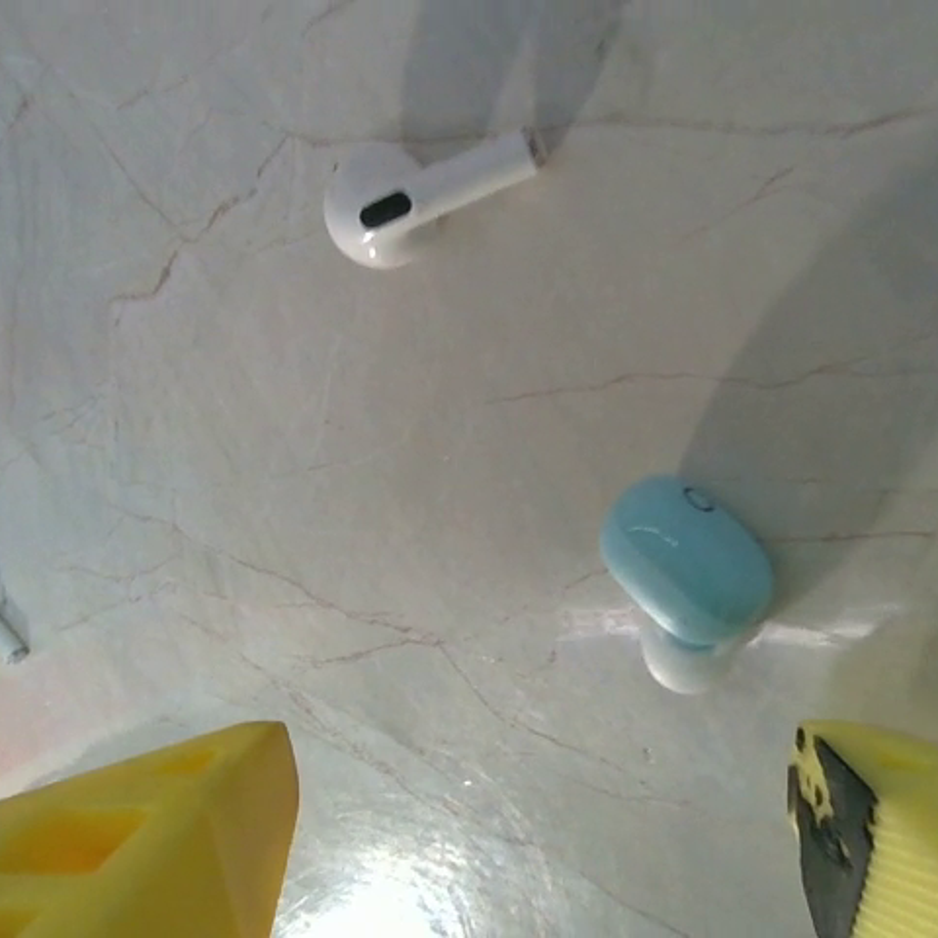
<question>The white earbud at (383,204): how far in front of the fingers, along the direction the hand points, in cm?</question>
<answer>Approx. 3.2 centimetres.</answer>
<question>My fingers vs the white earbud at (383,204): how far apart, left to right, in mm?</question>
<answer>20 millimetres left, more or less.</answer>
